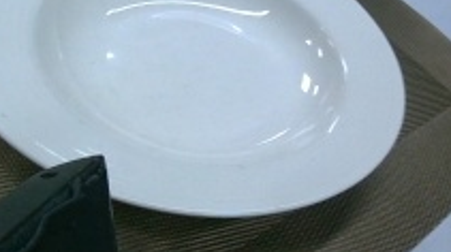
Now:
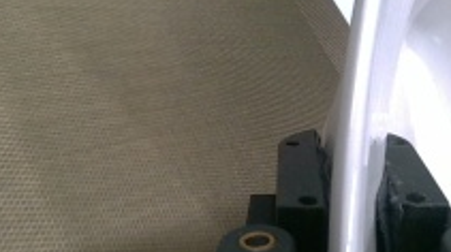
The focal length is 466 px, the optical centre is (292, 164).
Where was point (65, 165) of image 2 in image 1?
hidden
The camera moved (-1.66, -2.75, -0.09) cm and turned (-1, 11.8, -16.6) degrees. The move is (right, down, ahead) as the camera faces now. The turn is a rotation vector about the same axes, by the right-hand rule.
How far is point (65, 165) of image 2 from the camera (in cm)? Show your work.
Same point in image 1: hidden, so can't triangulate
Depth by eye ~ 19.2 cm
